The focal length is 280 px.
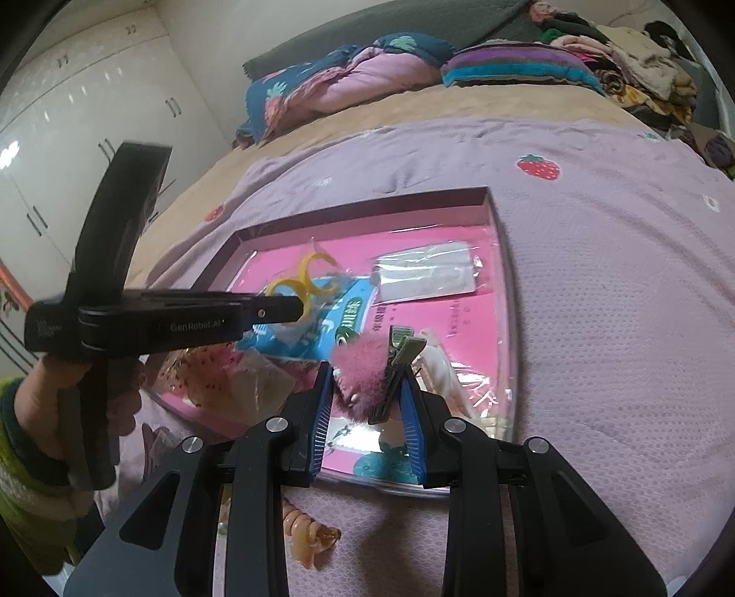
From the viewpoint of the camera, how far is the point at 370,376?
0.111 meters

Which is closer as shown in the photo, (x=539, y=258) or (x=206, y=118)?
(x=539, y=258)

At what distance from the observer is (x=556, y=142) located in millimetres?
295

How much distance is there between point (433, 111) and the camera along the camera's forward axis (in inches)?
22.46

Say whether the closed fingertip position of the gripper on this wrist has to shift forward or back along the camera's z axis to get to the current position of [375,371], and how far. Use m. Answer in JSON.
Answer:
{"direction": "back", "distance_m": 0.018}

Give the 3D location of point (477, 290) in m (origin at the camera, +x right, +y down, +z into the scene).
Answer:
(0.080, -0.008, 0.191)

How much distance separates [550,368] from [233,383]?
0.737 ft

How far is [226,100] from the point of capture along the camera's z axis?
6.311ft

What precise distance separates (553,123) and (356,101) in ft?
2.956

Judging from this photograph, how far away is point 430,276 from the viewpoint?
202 mm

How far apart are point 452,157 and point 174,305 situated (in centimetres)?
37.2

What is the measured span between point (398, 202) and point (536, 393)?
0.651ft

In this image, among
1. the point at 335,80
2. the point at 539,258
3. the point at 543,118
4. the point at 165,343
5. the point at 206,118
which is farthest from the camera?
the point at 206,118

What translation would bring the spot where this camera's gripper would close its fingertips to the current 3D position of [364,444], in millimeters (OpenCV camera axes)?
(-2, 46, 19)

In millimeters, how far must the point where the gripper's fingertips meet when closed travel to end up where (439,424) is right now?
55

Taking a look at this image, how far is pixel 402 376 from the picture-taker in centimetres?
11.0

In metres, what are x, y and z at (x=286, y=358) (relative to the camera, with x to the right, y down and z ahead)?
(-0.061, 0.044, 0.209)

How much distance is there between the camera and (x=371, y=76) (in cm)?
89.4

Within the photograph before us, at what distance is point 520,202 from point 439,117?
0.419m

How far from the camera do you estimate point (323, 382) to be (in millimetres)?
104

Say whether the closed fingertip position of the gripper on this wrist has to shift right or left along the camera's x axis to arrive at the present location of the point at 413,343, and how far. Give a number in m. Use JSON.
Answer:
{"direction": "right", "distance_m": 0.018}

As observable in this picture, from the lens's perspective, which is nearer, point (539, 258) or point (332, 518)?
point (332, 518)

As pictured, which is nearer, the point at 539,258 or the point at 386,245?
the point at 539,258

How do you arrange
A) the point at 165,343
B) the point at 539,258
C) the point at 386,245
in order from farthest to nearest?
the point at 386,245 → the point at 539,258 → the point at 165,343

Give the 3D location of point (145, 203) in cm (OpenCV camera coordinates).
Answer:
(-10.6, -4.7, 9.9)

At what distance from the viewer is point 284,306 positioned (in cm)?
18.4

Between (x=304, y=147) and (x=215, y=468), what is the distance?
823mm
